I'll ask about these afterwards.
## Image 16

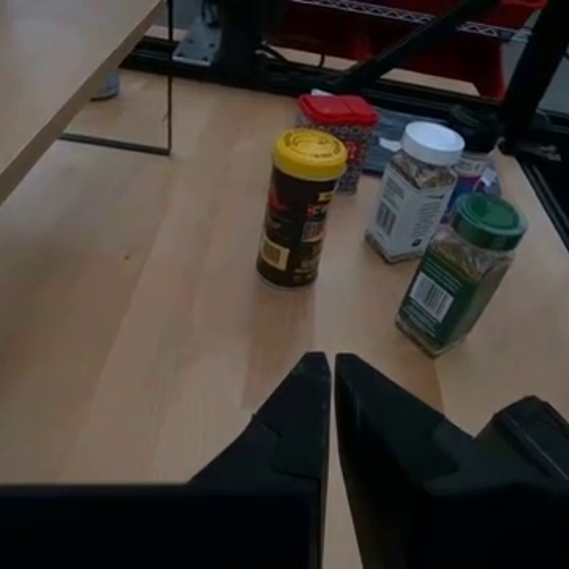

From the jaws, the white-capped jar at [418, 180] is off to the right as seen in the photo.
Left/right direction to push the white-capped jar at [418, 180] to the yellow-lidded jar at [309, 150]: left.
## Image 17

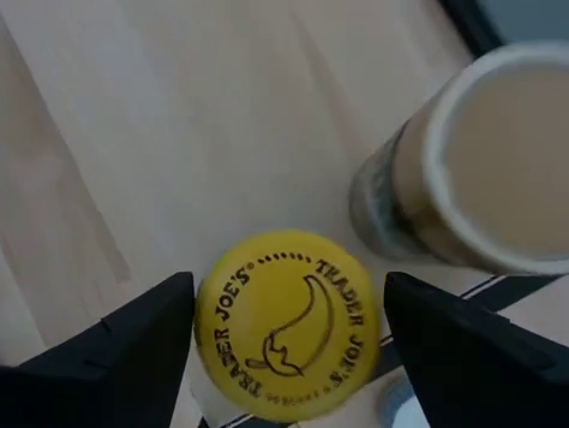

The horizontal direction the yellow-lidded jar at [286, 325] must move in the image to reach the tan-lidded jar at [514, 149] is right.
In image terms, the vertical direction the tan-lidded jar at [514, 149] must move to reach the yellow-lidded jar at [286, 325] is down.
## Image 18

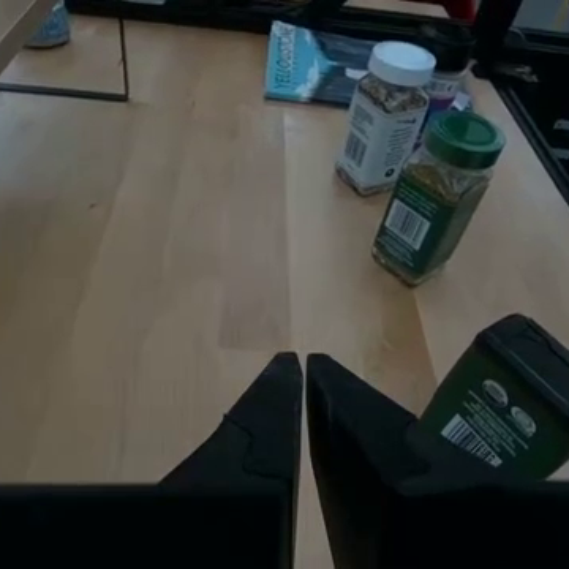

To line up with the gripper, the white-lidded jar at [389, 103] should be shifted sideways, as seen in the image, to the left.
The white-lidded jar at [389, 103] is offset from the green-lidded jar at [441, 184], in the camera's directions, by 1.4 centimeters to the left, 7.0 centimeters up and 6.5 centimeters forward.
